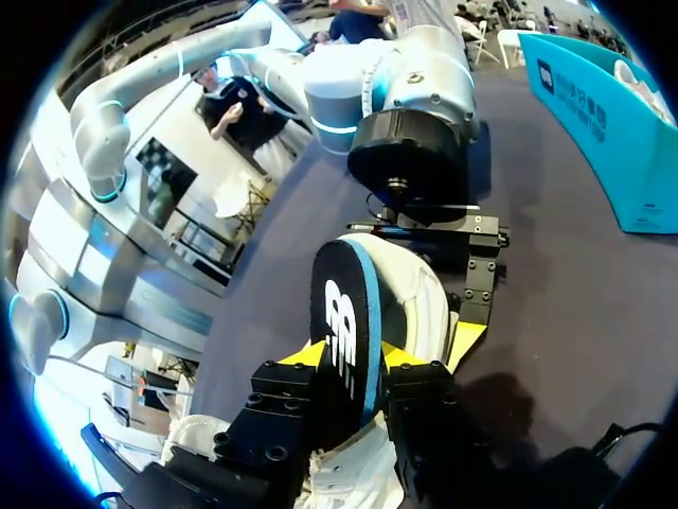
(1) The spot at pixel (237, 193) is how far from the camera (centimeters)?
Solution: About 211.8 cm.
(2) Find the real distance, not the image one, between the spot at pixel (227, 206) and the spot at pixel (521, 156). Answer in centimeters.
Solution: About 255.1 cm.
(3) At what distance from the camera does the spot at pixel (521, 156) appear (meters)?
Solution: About 0.205 m.
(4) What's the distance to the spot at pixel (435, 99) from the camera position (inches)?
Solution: About 5.5 in.
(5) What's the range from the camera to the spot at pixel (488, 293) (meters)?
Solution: About 0.126 m.
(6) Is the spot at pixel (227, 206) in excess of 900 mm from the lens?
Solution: Yes.
